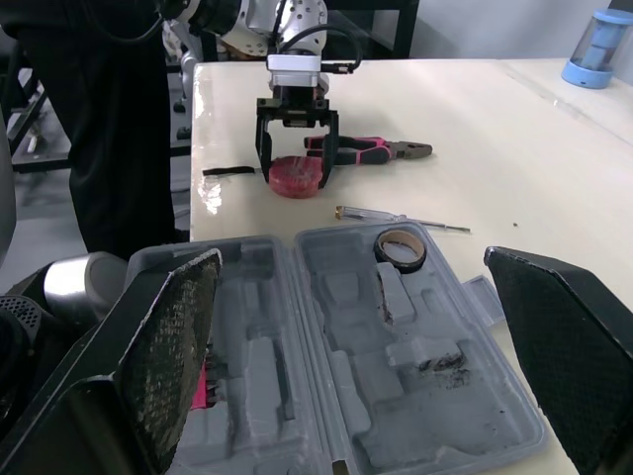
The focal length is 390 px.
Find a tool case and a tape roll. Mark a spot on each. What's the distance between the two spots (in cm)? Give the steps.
Tool case: at (328, 385), depth ≈ 23.0 cm
Tape roll: at (394, 237), depth ≈ 33.8 cm
Difference in the image plane ≈ 10.7 cm
Depth difference = 33.8 - 23.0 = 10.8 cm
Straight-line distance = √(difference in the image plane² + depth difference²) = √(10.7² + 10.8²) = 15.2 cm
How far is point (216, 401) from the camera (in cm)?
22.8
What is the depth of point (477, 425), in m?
0.228
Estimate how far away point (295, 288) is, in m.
0.287
